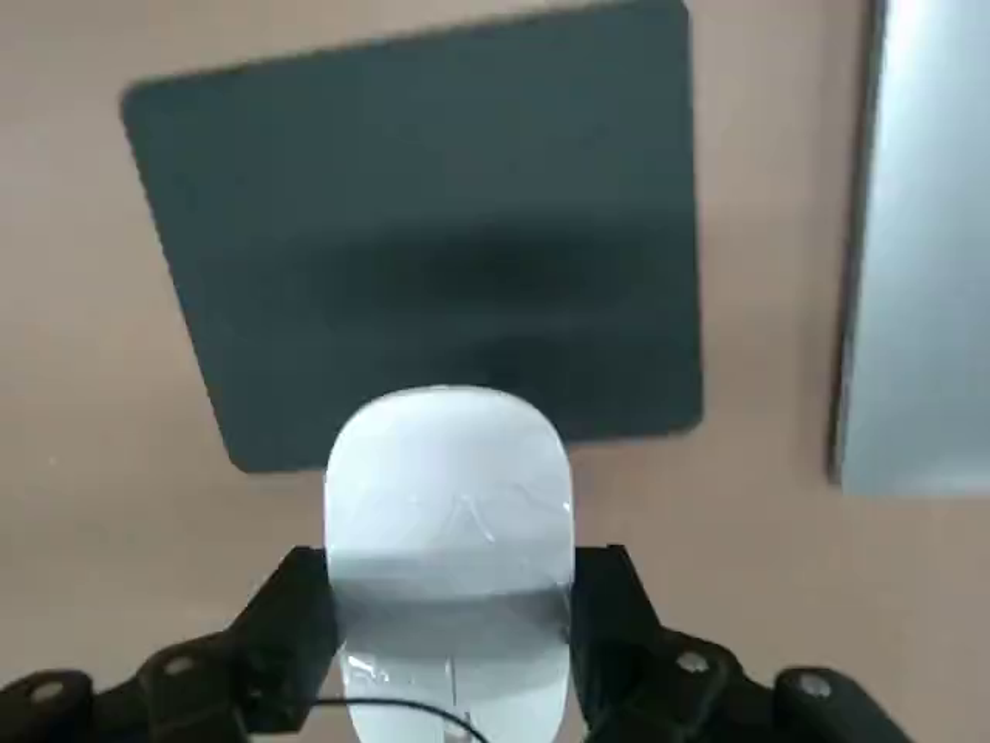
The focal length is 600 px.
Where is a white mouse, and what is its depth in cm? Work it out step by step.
Location: (449, 517)
Endpoints: (328, 564), (573, 564)
Apparent size = 573 - 328 = 245 px
Physical size ≈ 5.3 cm
Depth = focal length × physical size / apparent size = 600 × 5.3 / 245 = 13.0 cm
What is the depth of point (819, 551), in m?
0.266
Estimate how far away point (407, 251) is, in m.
0.232
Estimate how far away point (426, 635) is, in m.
0.133
